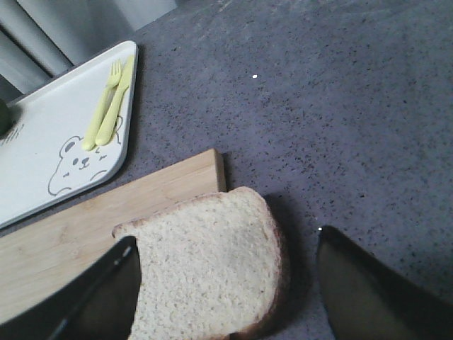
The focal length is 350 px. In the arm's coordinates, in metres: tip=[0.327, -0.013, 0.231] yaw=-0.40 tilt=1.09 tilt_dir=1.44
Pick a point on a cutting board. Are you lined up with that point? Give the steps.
Cutting board: at (43, 255)
Where the gripper would land if lowered vertically: (333, 335)
Gap right in the image ≈ -0.261 m
Gap up in the image ≈ 0.096 m
Image right, in the arm's axes = (cos(yaw), sin(yaw)) = (cos(-0.40), sin(-0.40)) = (0.921, -0.389)
Image up, in the arm's axes = (-sin(yaw), cos(yaw)) = (0.389, 0.921)
Move = gap right × image right + gap up × image up = -0.261 × (0.921, -0.389) + 0.096 × (0.389, 0.921) = (-0.203, 0.190) m
Goal = tip + move = (0.327, -0.013) + (-0.203, 0.190) = (0.124, 0.177) m
Distance to move = √((-0.203)² + 0.190²) = 0.278 m
Lined up (within 0.02 m)? 0.278 ≥ 0.02, so no
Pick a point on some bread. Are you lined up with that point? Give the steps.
Bread: at (216, 273)
Where the gripper would land if lowered vertically: (333, 335)
Gap right in the image ≈ -0.060 m
Gap up in the image ≈ 0.037 m
Image right, in the arm's axes = (cos(yaw), sin(yaw)) = (cos(-0.40), sin(-0.40)) = (0.921, -0.389)
Image up, in the arm's axes = (-sin(yaw), cos(yaw)) = (0.389, 0.921)
Move = gap right × image right + gap up × image up = -0.060 × (0.921, -0.389) + 0.037 × (0.389, 0.921) = (-0.041, 0.057) m
Goal = tip + move = (0.327, -0.013) + (-0.041, 0.057) = (0.286, 0.044) m
Distance to move = √((-0.041)² + 0.057²) = 0.070 m
Lined up (within 0.02 m)? 0.070 ≥ 0.02, so no
